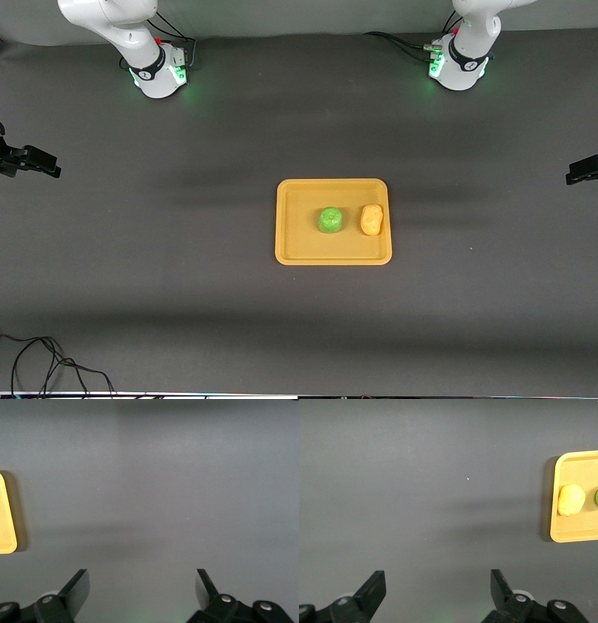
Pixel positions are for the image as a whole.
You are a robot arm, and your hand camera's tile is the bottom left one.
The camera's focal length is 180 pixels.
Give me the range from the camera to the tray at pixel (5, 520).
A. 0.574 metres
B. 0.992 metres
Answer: A
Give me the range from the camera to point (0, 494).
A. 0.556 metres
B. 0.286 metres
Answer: A
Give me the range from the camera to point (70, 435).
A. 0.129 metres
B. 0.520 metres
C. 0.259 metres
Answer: B
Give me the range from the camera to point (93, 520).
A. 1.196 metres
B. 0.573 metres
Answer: B
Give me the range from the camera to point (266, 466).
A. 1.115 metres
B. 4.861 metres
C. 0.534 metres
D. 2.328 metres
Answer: C
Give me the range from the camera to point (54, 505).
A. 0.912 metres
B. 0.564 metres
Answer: B
